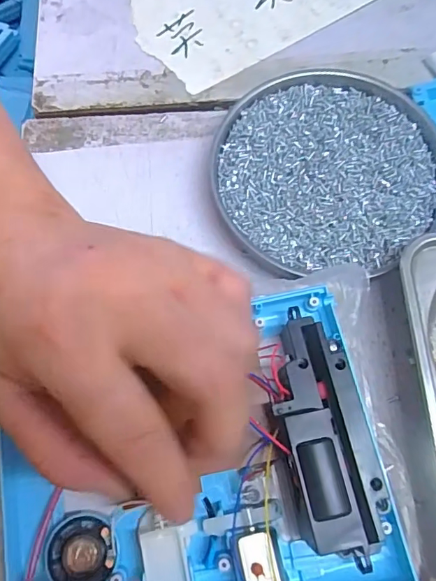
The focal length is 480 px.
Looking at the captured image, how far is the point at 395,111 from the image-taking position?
0.959ft

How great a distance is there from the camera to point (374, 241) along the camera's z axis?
0.274 metres

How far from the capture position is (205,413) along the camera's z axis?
15.0 cm

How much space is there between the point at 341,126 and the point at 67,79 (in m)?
0.186

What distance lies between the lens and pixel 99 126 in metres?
0.314

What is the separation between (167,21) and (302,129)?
0.130 meters

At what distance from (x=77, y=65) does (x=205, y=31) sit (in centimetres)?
9.1

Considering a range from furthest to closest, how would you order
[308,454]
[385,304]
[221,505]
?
[385,304], [221,505], [308,454]

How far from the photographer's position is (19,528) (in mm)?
205

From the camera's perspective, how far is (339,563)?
0.677 feet

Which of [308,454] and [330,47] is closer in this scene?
[308,454]

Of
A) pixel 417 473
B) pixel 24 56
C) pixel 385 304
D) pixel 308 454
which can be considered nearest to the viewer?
pixel 308 454

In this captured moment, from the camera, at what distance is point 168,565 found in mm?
200

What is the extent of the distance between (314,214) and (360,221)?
2.7cm

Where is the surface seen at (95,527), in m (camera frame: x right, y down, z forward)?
(-0.053, 0.103, 0.208)

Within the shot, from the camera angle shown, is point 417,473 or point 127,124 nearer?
point 417,473

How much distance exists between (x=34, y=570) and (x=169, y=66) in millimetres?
300

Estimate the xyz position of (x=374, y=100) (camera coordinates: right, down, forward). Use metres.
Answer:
(0.098, -0.119, 0.296)

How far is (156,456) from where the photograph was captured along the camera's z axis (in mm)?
148

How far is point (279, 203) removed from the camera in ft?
0.941

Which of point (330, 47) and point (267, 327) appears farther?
point (330, 47)

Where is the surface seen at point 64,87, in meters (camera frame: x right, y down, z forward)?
(-0.104, -0.138, 0.319)

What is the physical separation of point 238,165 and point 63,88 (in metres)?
0.137
